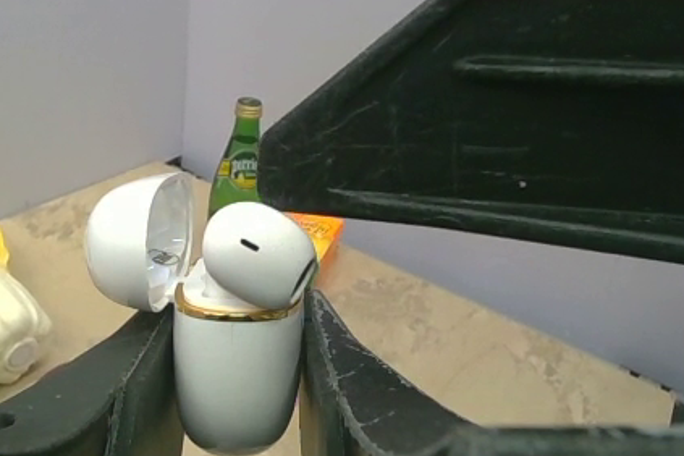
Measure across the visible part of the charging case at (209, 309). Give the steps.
Physical span ≈ 5.0 cm
Endpoints: (131, 182), (284, 430)
Span in the image = √((284 - 131)² + (430 - 182)²) = 291 px
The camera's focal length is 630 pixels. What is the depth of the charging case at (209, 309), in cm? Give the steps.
Distance from the camera = focal length × physical span / span in the image = 630 × 5.0 / 291 = 10.8 cm
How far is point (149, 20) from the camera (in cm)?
82.7
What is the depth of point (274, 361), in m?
0.101
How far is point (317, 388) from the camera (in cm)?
8.7
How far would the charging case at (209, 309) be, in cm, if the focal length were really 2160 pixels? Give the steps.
Distance from the camera = focal length × physical span / span in the image = 2160 × 5.0 / 291 = 37.1 cm
